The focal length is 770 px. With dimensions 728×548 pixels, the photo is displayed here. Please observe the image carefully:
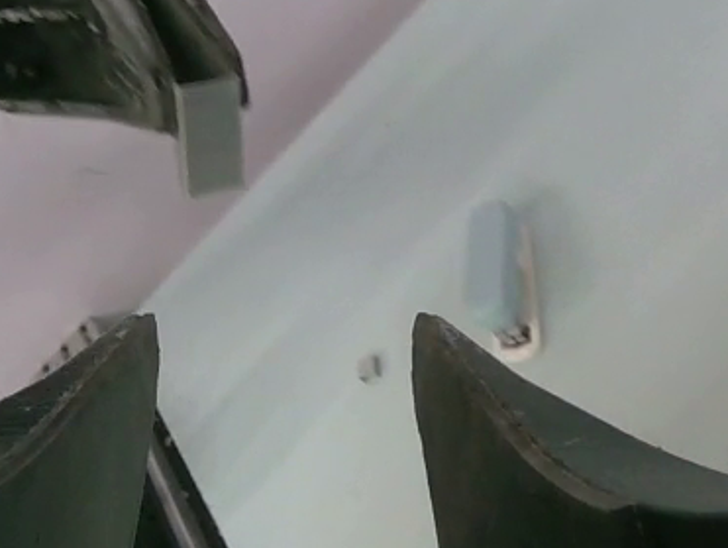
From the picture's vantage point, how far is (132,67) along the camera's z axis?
0.18 metres

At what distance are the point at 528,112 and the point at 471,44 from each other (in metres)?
0.14

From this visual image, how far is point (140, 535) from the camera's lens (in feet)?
1.88

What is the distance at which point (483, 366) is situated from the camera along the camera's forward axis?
11.4 cm

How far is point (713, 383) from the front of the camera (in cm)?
41.7

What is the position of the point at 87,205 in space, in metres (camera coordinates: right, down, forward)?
(-0.281, -0.070, 0.755)

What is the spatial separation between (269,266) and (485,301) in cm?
29.2

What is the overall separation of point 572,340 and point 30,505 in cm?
43.6

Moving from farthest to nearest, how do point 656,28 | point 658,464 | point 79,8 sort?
point 656,28
point 79,8
point 658,464

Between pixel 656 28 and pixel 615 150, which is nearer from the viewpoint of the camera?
pixel 615 150

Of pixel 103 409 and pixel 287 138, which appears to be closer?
pixel 103 409

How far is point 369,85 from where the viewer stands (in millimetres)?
793

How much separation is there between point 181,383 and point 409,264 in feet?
0.78

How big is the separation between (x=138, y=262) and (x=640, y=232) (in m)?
0.52

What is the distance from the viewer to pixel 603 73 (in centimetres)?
60.6

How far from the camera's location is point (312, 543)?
50.2 cm

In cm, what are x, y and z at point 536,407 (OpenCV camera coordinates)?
(2.1, 1.7, 9.9)

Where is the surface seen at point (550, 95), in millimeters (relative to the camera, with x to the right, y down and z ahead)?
(148, -144, 627)

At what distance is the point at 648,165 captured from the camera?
0.53 m

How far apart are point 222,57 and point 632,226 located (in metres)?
0.40

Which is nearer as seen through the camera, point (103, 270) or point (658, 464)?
point (658, 464)

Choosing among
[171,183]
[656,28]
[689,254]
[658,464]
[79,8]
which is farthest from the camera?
[171,183]

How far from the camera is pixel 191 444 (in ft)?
2.05
